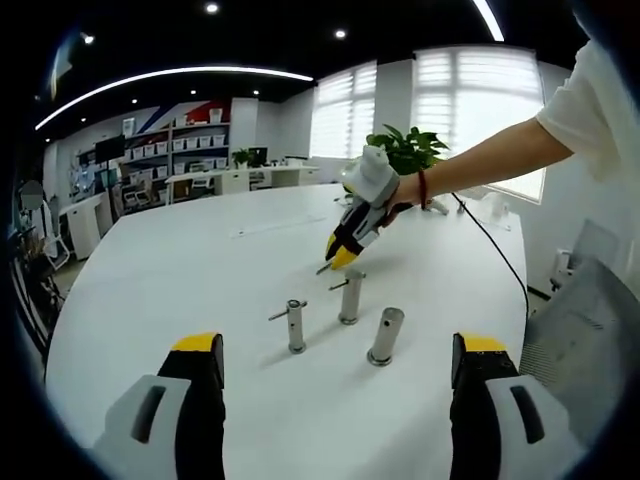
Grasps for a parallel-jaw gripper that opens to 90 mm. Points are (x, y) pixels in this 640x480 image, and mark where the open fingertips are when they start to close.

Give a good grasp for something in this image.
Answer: [[253, 335], [325, 321]]

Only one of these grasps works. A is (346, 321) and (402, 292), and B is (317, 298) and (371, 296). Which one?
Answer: B

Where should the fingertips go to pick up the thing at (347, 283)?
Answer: [[336, 282], [358, 315]]

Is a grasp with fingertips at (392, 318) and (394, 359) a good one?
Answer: Yes

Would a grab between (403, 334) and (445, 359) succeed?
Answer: No

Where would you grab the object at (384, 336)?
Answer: [[367, 325], [408, 344]]

